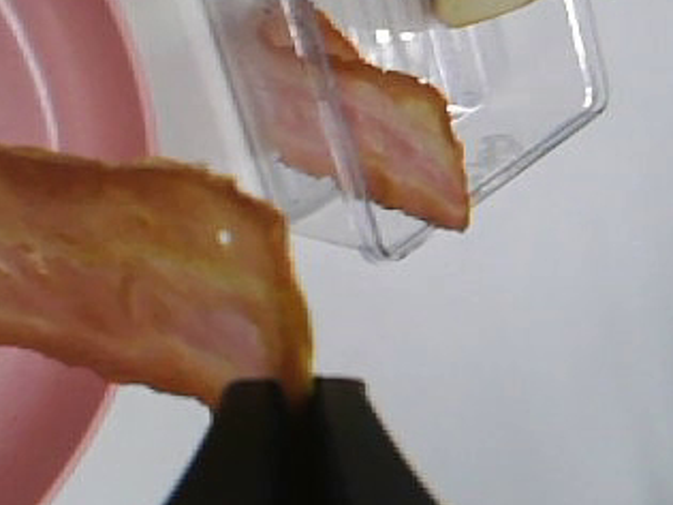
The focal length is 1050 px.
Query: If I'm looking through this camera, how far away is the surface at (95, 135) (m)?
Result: 0.281 m
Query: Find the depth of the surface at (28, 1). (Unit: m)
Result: 0.269 m
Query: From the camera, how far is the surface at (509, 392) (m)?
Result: 0.455 m
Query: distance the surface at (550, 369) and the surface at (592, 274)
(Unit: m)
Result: 0.050 m
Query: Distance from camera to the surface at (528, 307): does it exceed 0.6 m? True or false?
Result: false
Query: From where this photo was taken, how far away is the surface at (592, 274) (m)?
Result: 0.493 m
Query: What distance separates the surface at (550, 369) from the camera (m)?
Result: 0.475 m
